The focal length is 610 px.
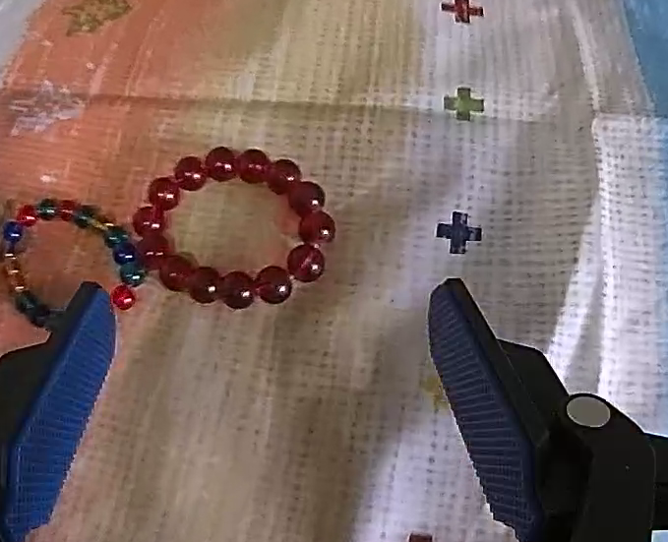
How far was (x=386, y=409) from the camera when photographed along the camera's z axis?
194 millimetres

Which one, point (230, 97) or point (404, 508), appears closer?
point (404, 508)

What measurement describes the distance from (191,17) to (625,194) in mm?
216

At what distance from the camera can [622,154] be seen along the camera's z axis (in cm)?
22.0

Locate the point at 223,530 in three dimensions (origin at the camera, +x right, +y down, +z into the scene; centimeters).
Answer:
(-3.3, 8.6, 18.2)

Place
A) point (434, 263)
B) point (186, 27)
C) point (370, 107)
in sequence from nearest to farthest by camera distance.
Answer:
point (434, 263), point (370, 107), point (186, 27)

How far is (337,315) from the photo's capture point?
0.684 feet

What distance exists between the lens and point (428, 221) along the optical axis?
21.9 centimetres

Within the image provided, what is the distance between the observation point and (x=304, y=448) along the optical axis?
192mm

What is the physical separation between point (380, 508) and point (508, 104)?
0.162 metres

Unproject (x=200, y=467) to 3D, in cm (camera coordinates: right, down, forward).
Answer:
(-4.2, 6.7, 19.1)

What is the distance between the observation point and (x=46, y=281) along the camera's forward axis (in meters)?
0.222

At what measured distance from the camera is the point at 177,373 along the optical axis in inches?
8.09

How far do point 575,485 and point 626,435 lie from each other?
11 millimetres

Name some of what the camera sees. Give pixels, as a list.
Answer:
- multicoloured bracelet (14, 262)
- red bracelet (312, 227)

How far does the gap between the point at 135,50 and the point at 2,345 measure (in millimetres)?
154

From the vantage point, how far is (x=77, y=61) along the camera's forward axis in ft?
0.881

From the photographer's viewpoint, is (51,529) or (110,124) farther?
(110,124)
